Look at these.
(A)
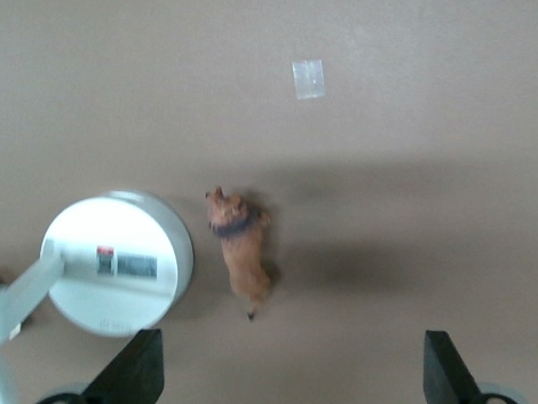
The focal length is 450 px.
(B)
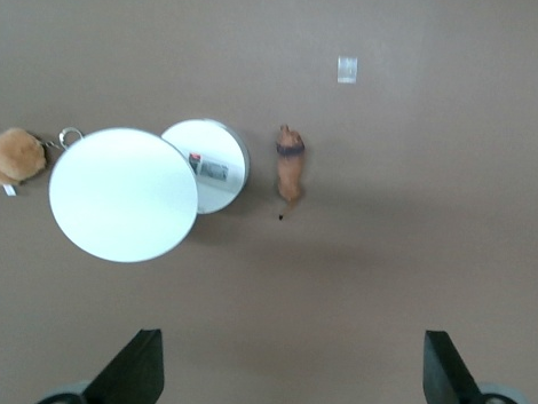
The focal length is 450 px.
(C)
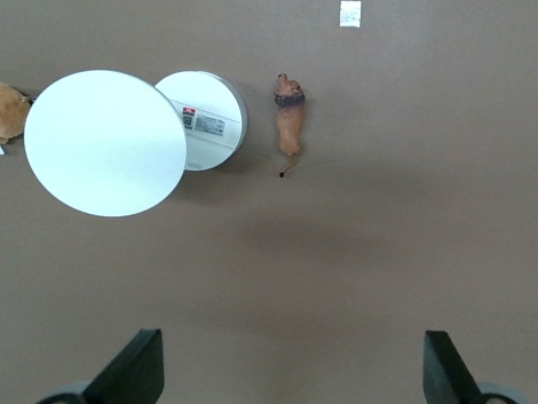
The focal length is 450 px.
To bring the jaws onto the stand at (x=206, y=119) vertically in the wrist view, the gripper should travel 0.094 metres up.
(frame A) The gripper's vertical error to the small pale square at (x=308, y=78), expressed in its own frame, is 0.122 metres up.
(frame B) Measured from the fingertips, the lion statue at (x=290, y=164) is 0.374 metres away.
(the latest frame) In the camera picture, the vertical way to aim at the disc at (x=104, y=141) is up.
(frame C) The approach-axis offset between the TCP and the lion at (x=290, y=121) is 0.343 metres.
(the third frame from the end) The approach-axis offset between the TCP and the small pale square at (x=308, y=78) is 0.208 metres.
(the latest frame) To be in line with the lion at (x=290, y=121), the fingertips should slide 0.027 metres to the left.
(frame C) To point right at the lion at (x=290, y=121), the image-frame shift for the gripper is up.
